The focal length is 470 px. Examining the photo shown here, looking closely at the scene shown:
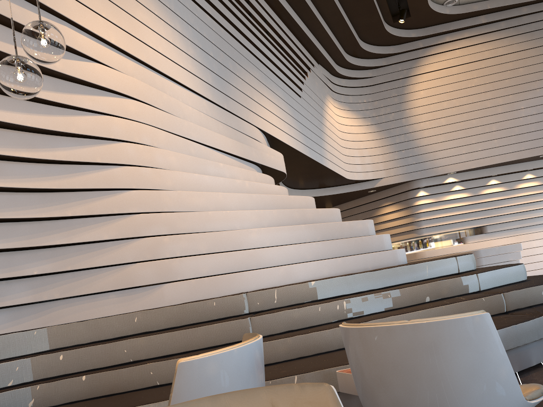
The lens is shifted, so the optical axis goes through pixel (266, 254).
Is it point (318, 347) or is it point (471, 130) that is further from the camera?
point (471, 130)

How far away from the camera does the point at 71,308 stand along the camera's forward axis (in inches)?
129

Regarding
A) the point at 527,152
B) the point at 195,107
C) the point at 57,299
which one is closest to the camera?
the point at 57,299

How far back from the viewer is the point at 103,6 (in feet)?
11.2

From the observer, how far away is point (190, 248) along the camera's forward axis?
3.65m

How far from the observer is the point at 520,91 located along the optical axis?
33.5 ft

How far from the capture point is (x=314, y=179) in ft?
31.5

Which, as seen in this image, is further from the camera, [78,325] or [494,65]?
[494,65]

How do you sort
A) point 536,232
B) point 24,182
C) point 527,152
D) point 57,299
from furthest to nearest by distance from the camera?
point 536,232 → point 527,152 → point 57,299 → point 24,182

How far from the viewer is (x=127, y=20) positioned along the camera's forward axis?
3676 millimetres

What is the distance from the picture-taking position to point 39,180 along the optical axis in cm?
305

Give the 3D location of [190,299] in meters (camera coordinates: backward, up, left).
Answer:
(-3.57, -0.34, 0.58)

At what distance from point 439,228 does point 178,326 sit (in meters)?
9.19

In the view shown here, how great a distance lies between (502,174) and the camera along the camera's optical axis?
429 inches

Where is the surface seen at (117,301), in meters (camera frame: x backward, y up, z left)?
(-3.38, -0.35, 1.07)

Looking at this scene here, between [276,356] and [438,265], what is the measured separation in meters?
2.00

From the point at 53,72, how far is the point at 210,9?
2.70 metres

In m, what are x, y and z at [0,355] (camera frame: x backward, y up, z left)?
(-3.06, -0.67, 1.74)

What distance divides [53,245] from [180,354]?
116cm

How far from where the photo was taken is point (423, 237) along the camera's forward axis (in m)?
11.6

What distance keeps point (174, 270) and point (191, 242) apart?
271 millimetres

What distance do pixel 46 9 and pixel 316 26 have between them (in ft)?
21.5

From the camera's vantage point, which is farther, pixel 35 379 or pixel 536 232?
pixel 536 232
